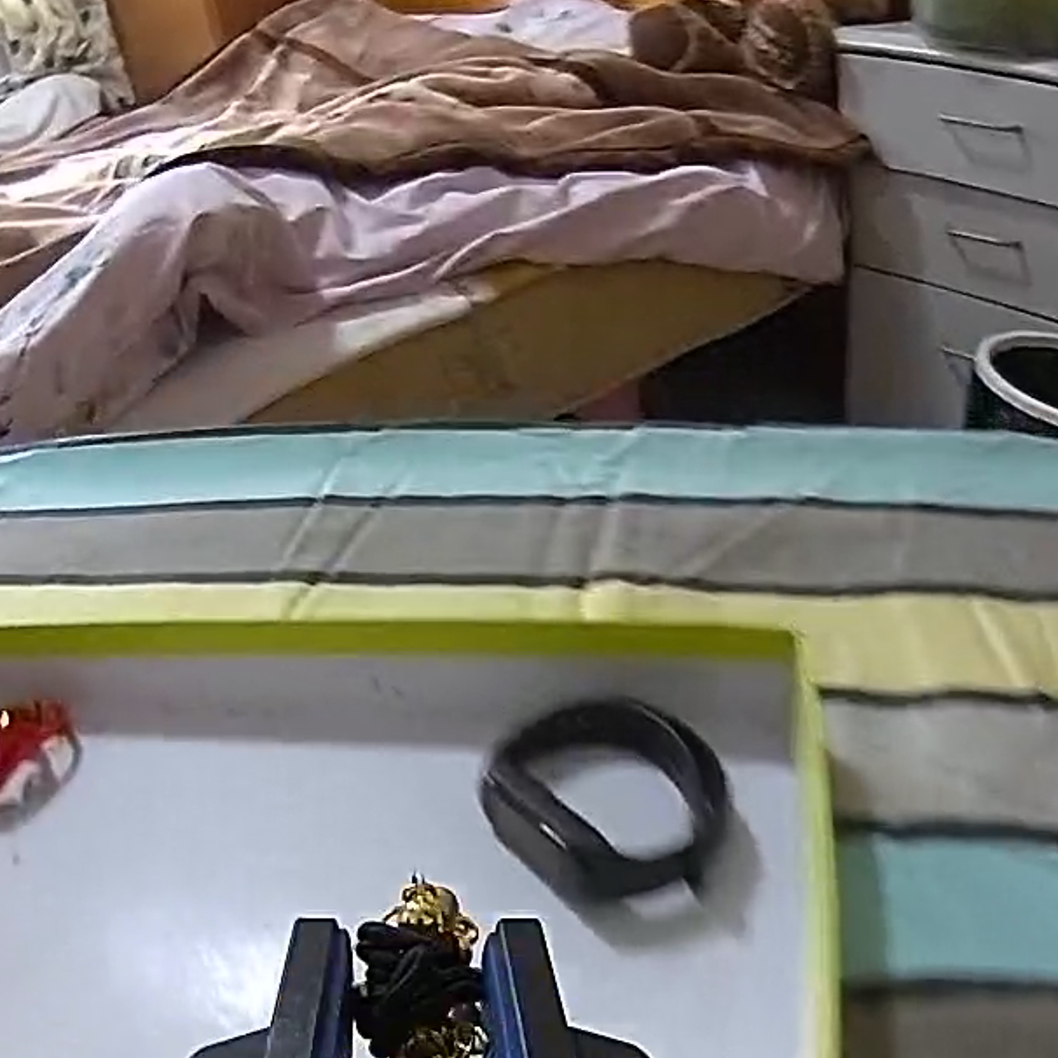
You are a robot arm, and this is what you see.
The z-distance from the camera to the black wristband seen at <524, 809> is 10 inches.
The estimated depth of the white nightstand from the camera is 37 inches.
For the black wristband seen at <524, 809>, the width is 2 inches.
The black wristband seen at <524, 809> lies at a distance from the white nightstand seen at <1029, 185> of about 44 inches.
